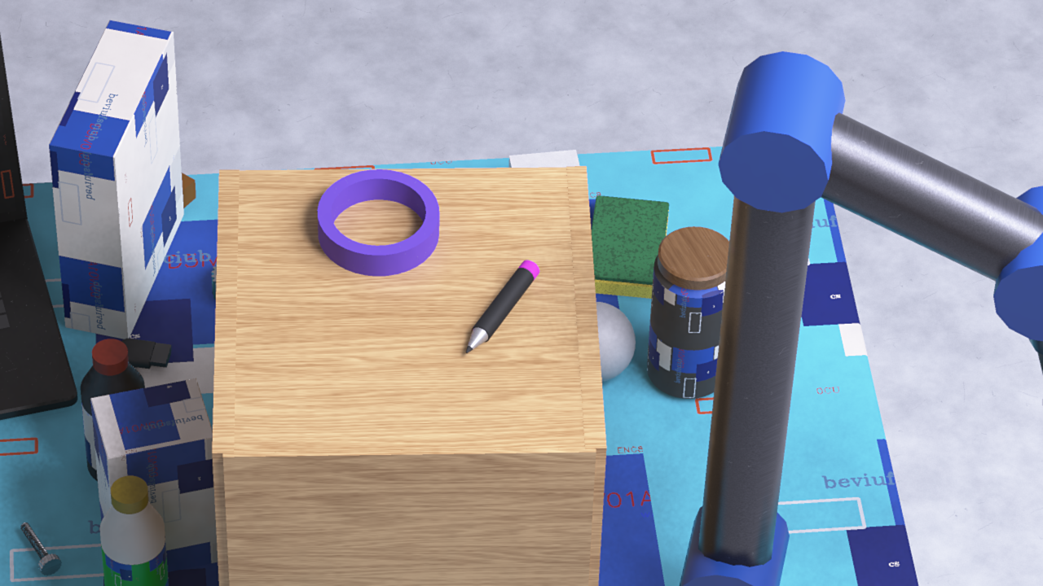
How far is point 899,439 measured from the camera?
4.125m

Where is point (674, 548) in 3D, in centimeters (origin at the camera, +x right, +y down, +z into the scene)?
(13.0, 21.7, 322.6)

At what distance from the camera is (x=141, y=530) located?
306.3 cm

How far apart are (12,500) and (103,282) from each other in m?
0.217

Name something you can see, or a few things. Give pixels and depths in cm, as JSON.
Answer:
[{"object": "bolt", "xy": [46, 559], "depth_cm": 317.6}, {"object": "plug", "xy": [147, 353], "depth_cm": 335.2}]

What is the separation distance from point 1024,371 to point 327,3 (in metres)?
0.987

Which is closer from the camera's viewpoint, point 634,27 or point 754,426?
point 754,426

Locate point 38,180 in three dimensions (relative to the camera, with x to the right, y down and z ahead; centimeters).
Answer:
(-55.6, -13.0, 437.2)

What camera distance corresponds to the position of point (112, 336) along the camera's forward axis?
11.087 ft

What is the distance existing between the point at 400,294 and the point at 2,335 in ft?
1.688

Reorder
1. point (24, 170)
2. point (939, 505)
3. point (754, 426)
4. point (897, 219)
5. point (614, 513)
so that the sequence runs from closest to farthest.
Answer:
point (897, 219) < point (754, 426) < point (614, 513) < point (939, 505) < point (24, 170)

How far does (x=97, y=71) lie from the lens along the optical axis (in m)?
3.287

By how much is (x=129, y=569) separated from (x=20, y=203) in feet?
1.651

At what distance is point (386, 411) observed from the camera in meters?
2.914

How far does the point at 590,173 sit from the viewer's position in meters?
3.539

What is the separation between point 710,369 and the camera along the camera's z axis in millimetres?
3316

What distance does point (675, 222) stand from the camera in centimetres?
349.7

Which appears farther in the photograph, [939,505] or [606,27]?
[606,27]
